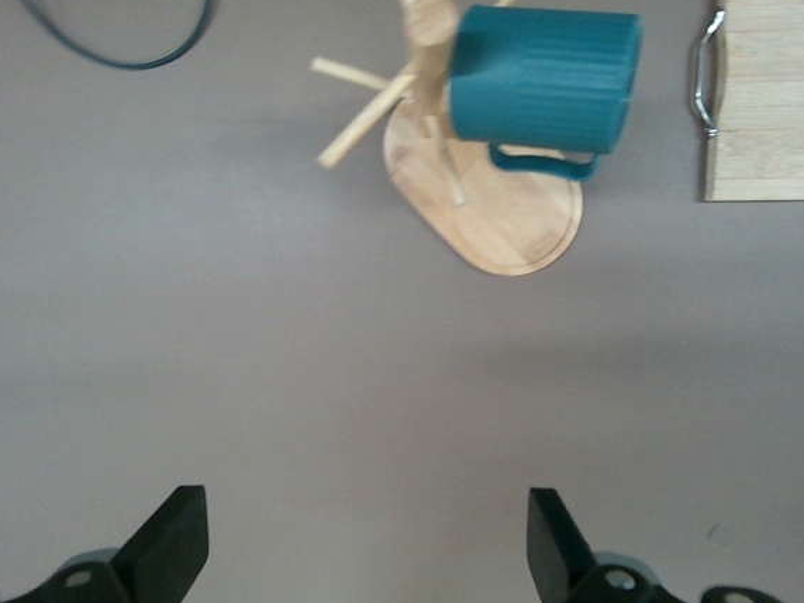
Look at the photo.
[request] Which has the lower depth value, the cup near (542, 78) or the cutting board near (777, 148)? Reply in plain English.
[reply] The cup, it seems.
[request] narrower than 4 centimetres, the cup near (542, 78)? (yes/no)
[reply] no
